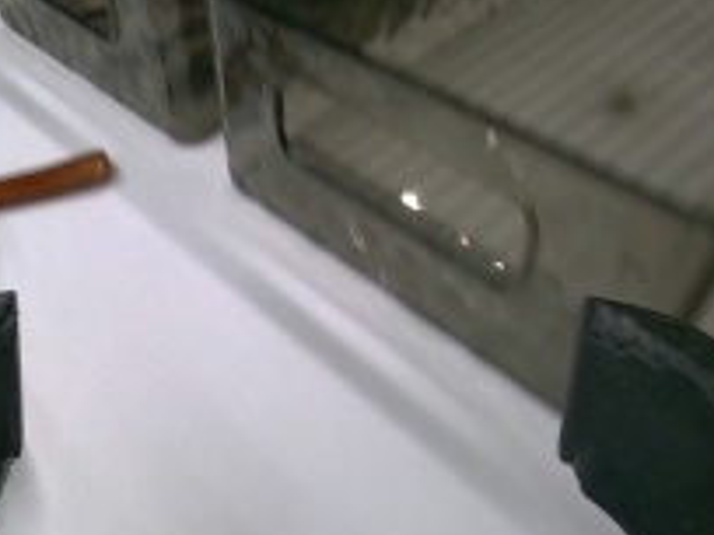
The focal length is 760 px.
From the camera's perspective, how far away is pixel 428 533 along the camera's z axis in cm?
18.3

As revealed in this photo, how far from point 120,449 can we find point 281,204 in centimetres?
9.5

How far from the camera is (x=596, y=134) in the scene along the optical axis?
287mm

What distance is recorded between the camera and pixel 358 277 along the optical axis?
0.237m

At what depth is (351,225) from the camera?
0.736 feet

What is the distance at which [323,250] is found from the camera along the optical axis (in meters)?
0.245

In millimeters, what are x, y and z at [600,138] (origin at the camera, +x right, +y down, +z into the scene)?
(83, -45, 286)

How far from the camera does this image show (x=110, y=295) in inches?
9.08

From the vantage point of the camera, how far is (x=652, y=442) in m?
0.089

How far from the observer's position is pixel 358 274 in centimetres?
23.8

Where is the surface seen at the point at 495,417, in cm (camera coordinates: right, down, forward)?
(3.4, 3.9, 20.5)

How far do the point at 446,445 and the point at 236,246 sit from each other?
0.306ft

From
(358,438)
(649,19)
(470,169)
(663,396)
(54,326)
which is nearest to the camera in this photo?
(663,396)

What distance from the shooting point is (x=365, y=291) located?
23.4cm

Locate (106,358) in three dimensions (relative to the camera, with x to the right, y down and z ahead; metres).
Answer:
(-0.073, 0.027, 0.214)

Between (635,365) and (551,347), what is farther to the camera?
(551,347)

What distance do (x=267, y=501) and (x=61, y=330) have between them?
85 millimetres

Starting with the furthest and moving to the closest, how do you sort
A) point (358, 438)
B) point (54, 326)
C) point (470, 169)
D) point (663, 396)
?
point (54, 326)
point (358, 438)
point (470, 169)
point (663, 396)

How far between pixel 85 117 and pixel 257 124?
0.103 meters

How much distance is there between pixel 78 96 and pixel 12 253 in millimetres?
92

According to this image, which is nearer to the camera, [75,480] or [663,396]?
[663,396]

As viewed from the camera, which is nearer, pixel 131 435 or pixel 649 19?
pixel 131 435

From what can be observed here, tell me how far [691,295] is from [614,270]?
0.014 metres
